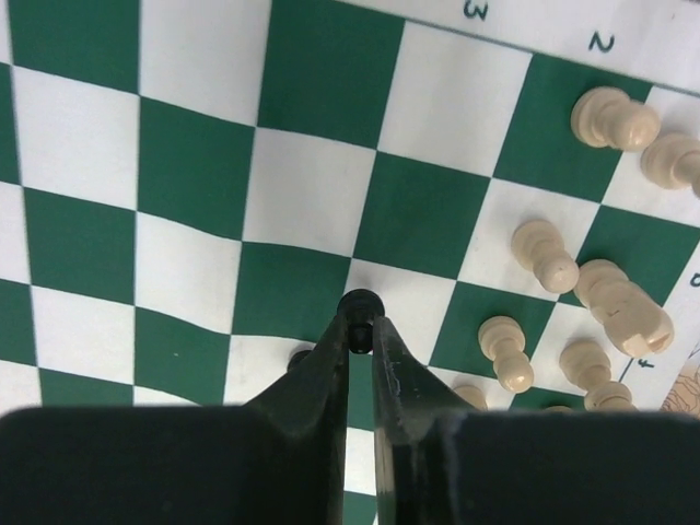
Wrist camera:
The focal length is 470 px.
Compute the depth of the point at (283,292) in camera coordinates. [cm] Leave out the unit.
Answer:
16.7
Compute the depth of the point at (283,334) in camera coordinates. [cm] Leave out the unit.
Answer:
17.4
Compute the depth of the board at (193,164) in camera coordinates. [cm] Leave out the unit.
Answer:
15.0
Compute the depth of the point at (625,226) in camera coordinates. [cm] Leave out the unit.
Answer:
15.2
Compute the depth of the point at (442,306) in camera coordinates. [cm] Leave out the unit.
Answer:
16.7
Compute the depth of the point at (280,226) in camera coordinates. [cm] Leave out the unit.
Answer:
15.7
